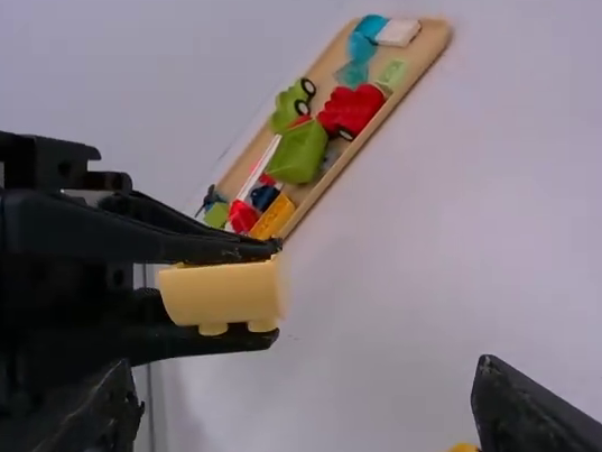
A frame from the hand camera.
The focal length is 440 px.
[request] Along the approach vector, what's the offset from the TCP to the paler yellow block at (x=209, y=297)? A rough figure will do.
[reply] 40 mm
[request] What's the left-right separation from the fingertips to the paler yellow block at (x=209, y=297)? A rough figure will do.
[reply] 29 mm left
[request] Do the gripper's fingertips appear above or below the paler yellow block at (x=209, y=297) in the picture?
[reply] below
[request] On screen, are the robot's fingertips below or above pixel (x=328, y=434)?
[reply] above
